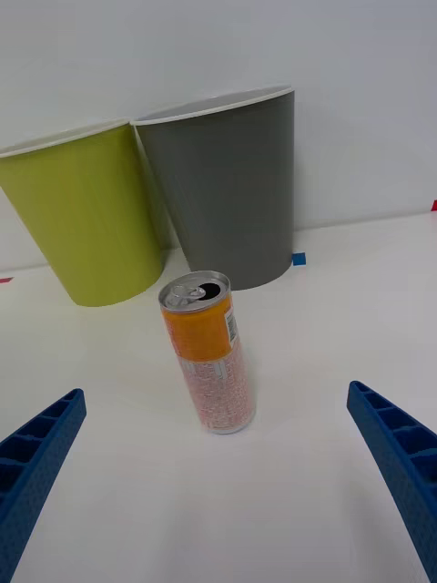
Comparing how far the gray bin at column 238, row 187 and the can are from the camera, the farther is the gray bin.
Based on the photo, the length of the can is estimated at five inches.
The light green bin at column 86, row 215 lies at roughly eighteen inches from the camera.
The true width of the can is two inches.
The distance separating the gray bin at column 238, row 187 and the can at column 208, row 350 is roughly nine inches.
